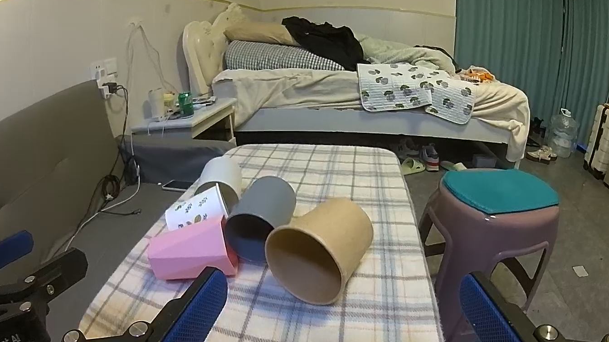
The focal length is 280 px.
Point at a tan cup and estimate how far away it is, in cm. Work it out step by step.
Location: (313, 254)
Opposite edges: (290, 291), (343, 198)
Apparent size = sqrt((343 - 290)^2 + (291 - 198)^2) = 107 px
Actual size ≈ 11.3 cm
Depth = focal length * actual size / apparent size = 280 * 11.3 / 107 = 29.6 cm
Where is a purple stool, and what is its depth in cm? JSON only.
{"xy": [492, 217], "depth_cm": 48.4}
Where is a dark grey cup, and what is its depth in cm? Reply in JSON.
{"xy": [267, 203], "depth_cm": 30.7}
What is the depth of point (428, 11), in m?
2.40
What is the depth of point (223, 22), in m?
1.62
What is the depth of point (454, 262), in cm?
54.7
